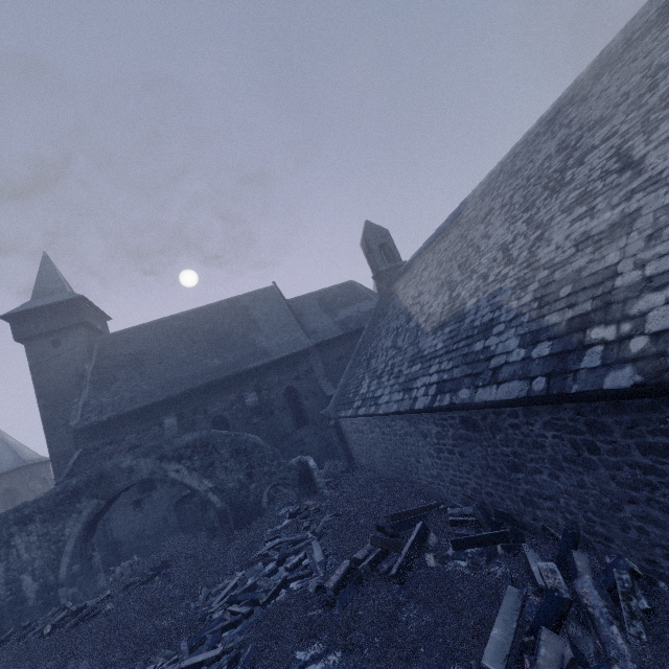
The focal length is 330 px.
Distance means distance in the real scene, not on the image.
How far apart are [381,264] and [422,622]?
1726 centimetres

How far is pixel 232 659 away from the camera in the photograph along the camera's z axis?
617cm

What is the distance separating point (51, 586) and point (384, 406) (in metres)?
14.1

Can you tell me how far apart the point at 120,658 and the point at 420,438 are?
8.44 meters

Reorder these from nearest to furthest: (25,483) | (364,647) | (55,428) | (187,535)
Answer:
1. (364,647)
2. (187,535)
3. (55,428)
4. (25,483)

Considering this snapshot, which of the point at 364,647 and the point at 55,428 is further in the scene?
the point at 55,428

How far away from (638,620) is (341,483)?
11468 millimetres

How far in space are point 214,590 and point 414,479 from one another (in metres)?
6.52

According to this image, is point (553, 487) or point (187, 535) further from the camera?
point (187, 535)

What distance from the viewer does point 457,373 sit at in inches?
285

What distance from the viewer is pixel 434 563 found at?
641 cm

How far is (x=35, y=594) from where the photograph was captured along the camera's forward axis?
40.4 ft

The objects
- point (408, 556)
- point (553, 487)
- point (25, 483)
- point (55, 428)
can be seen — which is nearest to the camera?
point (553, 487)

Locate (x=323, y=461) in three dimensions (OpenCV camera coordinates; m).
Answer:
(-0.64, 7.37, 19.42)

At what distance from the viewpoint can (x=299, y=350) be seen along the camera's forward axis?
66.9 feet

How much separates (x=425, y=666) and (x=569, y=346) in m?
4.73

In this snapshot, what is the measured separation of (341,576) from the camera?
23.1 feet

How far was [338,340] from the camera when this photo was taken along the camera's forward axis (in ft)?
71.9

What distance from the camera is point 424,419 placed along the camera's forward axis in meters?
8.53

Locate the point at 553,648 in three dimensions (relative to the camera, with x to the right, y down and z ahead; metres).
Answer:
(2.30, 3.29, 3.51)

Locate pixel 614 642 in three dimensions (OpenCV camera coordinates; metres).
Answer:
(2.97, 3.27, 3.55)

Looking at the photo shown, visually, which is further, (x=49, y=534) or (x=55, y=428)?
(x=55, y=428)

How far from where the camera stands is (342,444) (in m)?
17.4
